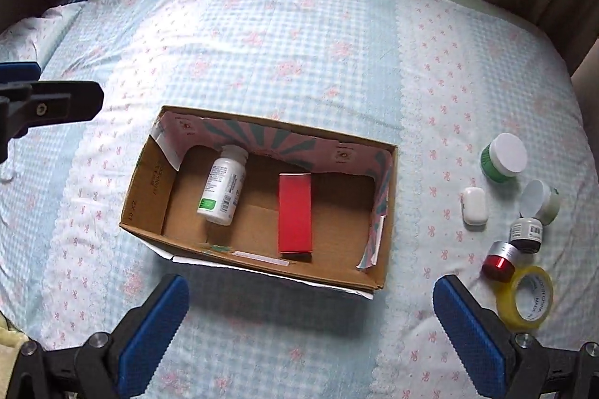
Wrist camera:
> How is the white jar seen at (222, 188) positioned relative to the camera? Give its x, y, z in centimeters, where the axes are x forward, y left, z up.
(36.6, 11.1, 0.8)
